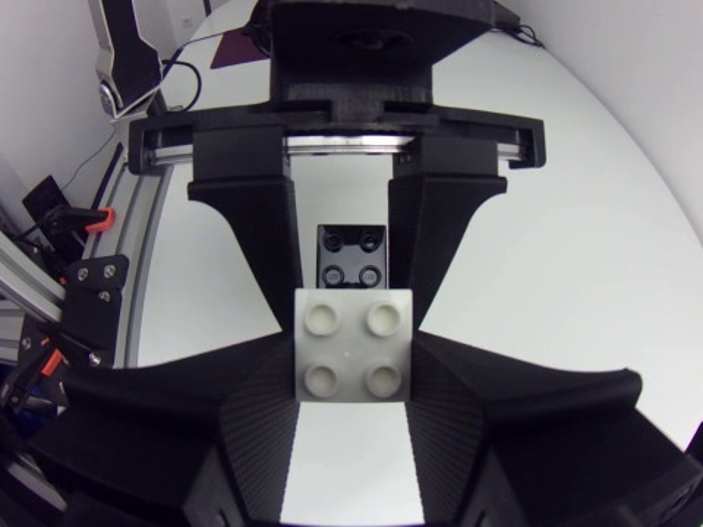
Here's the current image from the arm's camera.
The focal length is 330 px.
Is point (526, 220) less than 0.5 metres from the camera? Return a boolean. true
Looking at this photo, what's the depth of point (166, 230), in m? Estimated at 0.350 metres.
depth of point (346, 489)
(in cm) 22.4 centimetres or so.
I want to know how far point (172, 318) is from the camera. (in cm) The depth is 29.6 centimetres.
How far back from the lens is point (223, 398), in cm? The depth is 4.4 centimetres.
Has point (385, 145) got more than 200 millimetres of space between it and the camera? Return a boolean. false
